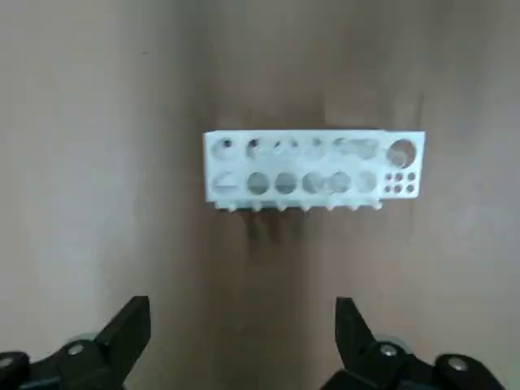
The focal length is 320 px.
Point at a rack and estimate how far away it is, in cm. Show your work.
Position in the image: (314, 166)
Edges: (205, 170), (421, 168)
Size in pixels = √((421 − 205)² + (170 − 168)²) = 216 px
Actual size ≈ 22.2 cm
Distance = focal length × actual size / size in pixels = 320 × 22.2 / 216 = 32.9 cm
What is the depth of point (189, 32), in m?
0.361
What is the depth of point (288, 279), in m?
0.441
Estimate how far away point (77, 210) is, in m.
0.399
